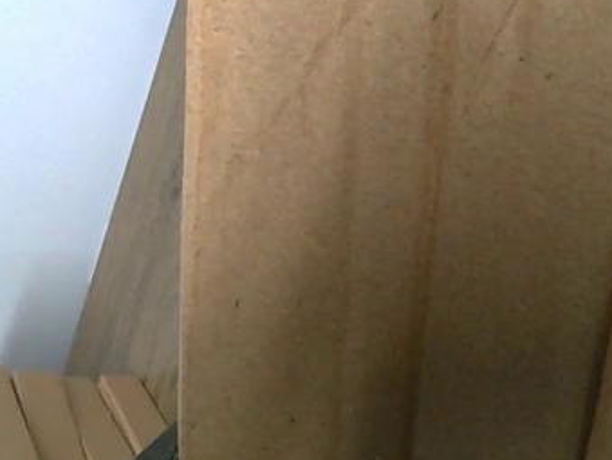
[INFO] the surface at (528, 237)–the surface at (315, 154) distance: 0.02 meters.
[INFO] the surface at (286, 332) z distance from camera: 0.07 meters.
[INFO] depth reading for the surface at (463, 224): 0.07 meters.
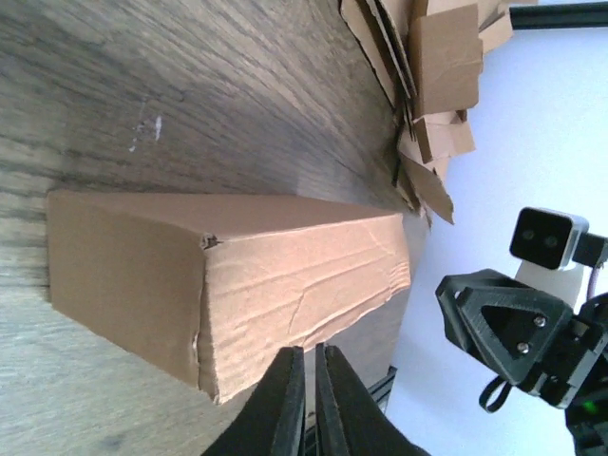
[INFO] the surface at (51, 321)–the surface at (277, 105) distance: 0.18 meters.
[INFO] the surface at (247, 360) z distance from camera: 0.12 meters.
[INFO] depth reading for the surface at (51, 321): 0.16 meters.
